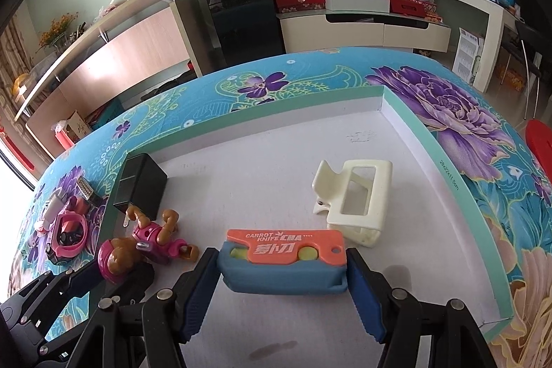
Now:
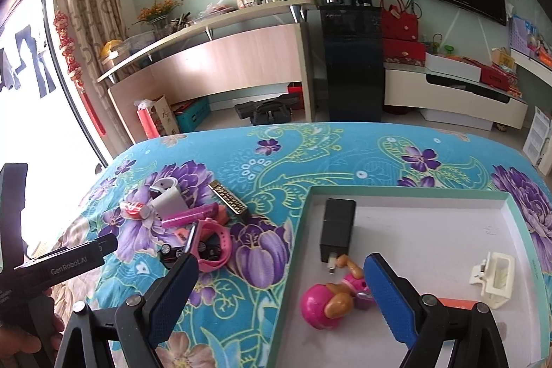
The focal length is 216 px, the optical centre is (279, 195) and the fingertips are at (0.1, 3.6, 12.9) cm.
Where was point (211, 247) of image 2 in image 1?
[70, 235]
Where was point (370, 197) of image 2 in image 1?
[182, 142]
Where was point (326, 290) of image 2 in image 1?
[110, 246]
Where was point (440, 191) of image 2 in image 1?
[270, 107]
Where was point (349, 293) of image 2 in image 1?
[129, 246]
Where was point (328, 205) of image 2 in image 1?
[126, 166]
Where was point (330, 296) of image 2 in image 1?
[110, 251]
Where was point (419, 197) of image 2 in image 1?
[240, 123]
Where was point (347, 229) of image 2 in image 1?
[133, 182]
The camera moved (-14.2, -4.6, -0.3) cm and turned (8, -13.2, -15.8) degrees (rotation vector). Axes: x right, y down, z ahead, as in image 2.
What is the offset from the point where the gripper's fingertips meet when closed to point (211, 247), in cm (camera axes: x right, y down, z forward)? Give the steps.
Same point in image 1: (70, 235)
Lens distortion: too large to triangulate
Depth ≈ 21.3 cm
Right of the camera ≈ -7.1 cm
Down from the camera ≈ 5.4 cm
Offset = (right, down, depth) - fingertips = (-7.1, 5.4, 21.3) - (0.1, 3.6, 12.9) = (-7.2, 1.8, 8.4) cm
Between the fingers? no
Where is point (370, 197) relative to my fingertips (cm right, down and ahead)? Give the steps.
Same point in image 1: (182, 142)
Lens distortion: too large to triangulate
Depth ≈ 23.2 cm
Right of the camera ≈ 10.4 cm
Down from the camera ≈ 0.2 cm
Offset = (right, down, depth) - fingertips = (10.4, 0.2, 23.2) - (0.1, 3.6, 12.9) = (10.3, -3.4, 10.3) cm
Between the fingers? no
